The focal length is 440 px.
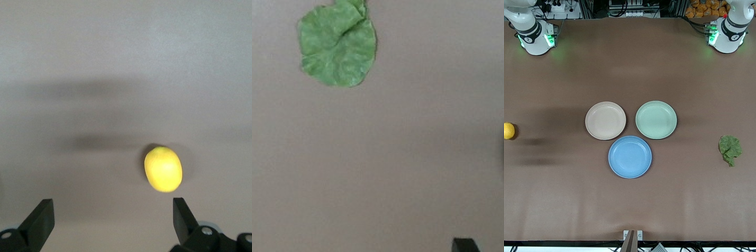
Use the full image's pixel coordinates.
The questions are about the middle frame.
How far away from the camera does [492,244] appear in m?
0.658

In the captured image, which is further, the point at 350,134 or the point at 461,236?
the point at 461,236

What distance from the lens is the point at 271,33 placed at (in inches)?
22.61

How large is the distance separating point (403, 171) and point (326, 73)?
175 millimetres

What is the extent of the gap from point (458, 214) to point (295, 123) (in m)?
0.268

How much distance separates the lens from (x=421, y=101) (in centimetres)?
60.4

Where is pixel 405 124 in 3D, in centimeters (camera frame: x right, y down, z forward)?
(3.7, -0.3, 61.1)

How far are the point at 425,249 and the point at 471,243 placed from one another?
528mm

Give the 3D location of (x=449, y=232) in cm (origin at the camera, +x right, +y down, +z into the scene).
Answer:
(10.2, 15.3, 65.1)

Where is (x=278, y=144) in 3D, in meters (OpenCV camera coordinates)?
(-0.141, 0.026, 0.612)

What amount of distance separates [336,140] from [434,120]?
13.9 cm

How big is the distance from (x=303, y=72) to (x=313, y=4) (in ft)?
0.301

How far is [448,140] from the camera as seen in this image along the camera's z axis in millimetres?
618

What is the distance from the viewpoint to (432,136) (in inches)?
24.25

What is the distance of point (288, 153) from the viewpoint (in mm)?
615

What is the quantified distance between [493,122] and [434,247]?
20.2cm

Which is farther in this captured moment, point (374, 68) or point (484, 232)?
point (484, 232)

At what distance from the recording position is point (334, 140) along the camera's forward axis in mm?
613

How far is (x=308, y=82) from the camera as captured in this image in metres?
0.592

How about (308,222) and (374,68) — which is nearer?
(374,68)

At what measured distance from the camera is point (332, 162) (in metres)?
0.620
